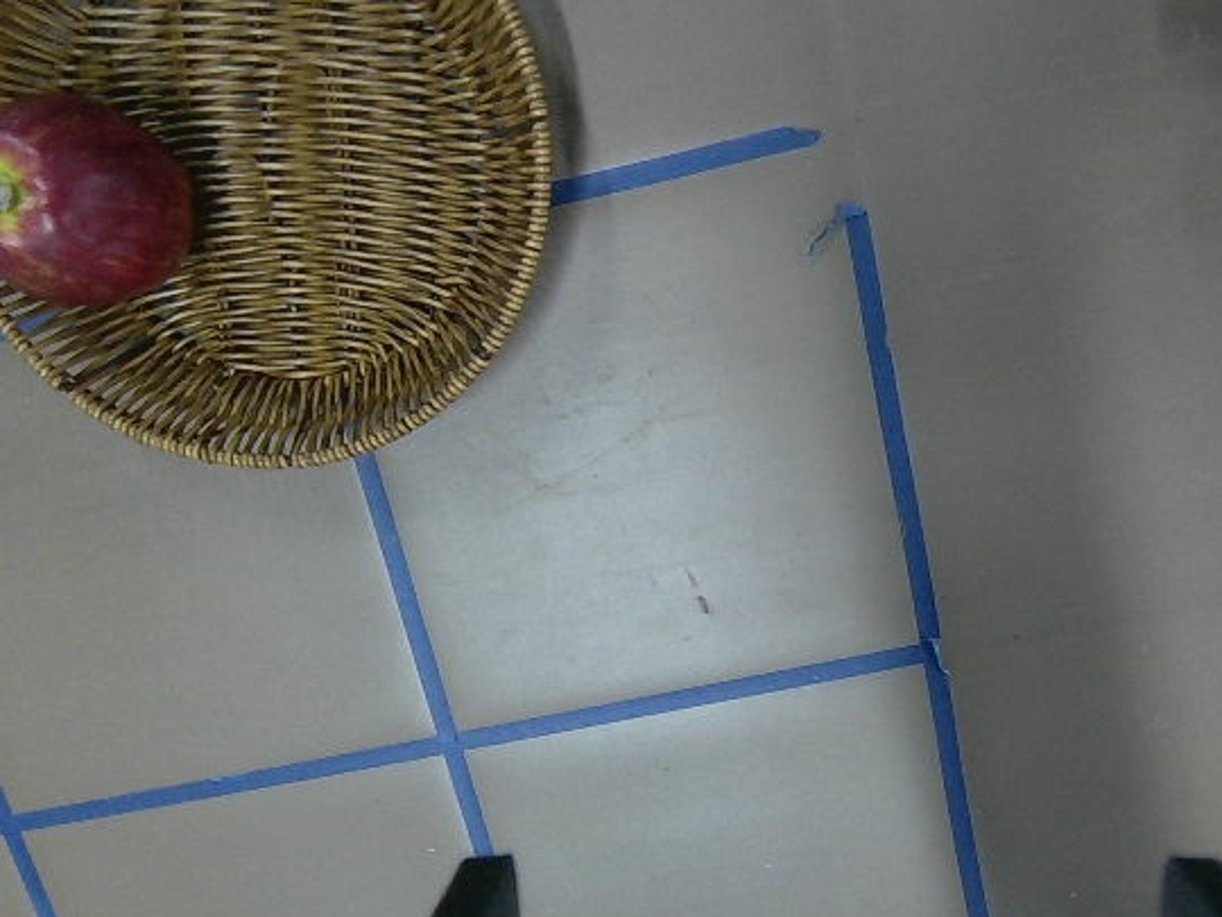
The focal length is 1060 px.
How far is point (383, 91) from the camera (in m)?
0.43
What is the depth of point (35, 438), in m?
0.48
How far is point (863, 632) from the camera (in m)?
0.50
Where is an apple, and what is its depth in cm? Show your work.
Pixel: (93, 191)
Edges: (96, 100), (96, 304)
Span in the image = 304 − 100 = 204 px
True span ≈ 7.5 cm
Depth = focal length × true span ÷ span in the image = 1060 × 7.5 ÷ 204 = 39.0 cm
